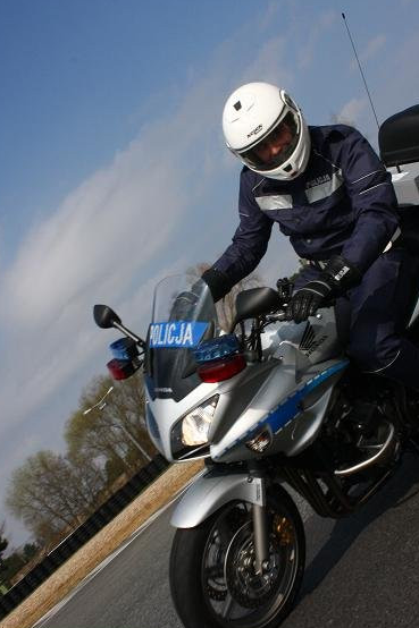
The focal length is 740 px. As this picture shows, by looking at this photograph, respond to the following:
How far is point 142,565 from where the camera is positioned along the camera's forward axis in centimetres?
646

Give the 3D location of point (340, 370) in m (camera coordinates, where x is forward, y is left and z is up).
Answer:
(3.59, -0.64, -0.27)

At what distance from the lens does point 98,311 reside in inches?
153

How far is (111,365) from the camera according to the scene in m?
3.82

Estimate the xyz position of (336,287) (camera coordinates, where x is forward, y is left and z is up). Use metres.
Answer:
(3.16, -0.55, 0.12)

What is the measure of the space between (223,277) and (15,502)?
71530 millimetres

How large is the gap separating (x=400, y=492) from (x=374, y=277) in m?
1.20

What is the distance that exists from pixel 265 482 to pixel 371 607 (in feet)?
2.22

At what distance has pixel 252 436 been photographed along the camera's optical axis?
3122 millimetres

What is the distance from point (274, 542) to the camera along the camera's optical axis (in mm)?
3347

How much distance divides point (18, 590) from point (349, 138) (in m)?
10.00

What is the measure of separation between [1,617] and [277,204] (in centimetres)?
943

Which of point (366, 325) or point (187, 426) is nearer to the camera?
point (187, 426)

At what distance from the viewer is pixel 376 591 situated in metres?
3.20

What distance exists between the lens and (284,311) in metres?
3.12

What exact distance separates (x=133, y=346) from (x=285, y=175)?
1.18 metres

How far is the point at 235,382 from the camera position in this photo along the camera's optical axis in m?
3.10

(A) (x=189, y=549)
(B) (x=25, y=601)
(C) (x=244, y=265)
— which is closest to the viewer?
(A) (x=189, y=549)

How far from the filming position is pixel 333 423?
11.7ft

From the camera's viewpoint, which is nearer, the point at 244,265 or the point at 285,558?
the point at 285,558

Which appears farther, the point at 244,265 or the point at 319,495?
the point at 244,265

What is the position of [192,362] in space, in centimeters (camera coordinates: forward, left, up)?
(317, 7, -21)

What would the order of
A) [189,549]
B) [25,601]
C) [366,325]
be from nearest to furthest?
[189,549], [366,325], [25,601]
